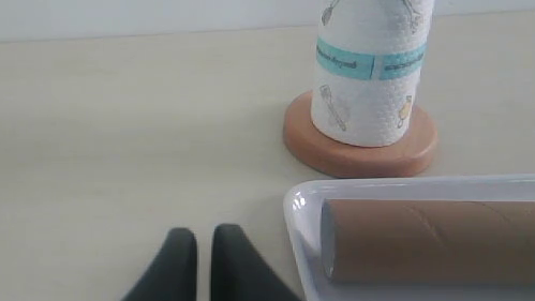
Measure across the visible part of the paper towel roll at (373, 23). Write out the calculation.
Actual size ≈ 7.5 cm
Edge pixels: (321, 13), (426, 34)
Size in the image = √((426 - 321)² + (34 - 13)²) = 107 px
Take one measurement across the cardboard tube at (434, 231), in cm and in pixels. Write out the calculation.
Actual size ≈ 4.9 cm
Edge pixels: (434, 283), (435, 200)
Size in the image = √((435 - 434)² + (283 - 200)²) = 83 px
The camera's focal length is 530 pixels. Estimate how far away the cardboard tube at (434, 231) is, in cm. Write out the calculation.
Depth = focal length · actual size / size in the image = 530 · 4.9 / 83 = 31.3 cm
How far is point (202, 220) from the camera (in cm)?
38.7
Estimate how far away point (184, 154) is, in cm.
45.6
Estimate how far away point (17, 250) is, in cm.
36.6
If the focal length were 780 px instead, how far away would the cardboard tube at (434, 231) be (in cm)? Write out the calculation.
Depth = focal length · actual size / size in the image = 780 · 4.9 / 83 = 46.0 cm
